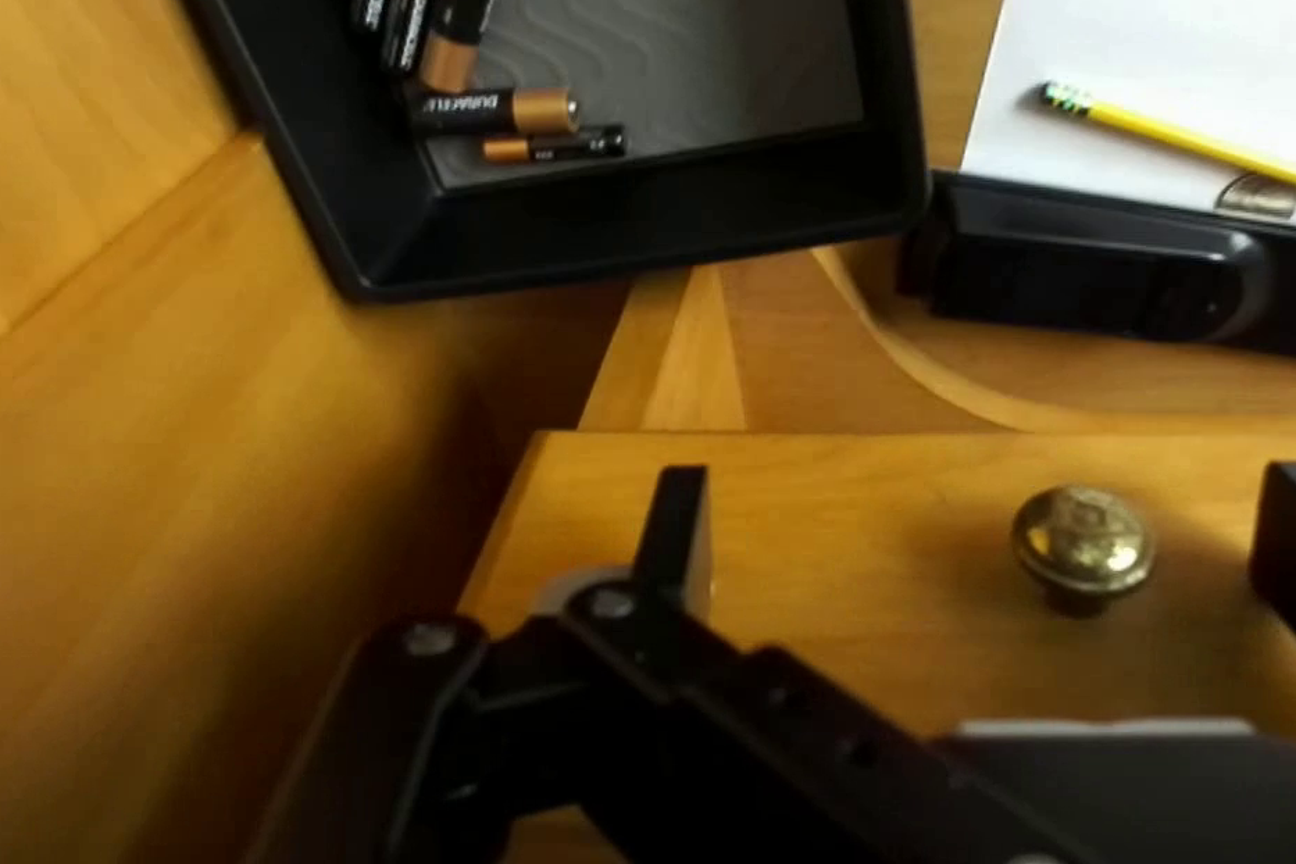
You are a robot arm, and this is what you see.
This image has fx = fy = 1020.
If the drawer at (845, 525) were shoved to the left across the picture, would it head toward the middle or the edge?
the middle
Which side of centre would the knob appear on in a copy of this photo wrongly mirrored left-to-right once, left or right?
left
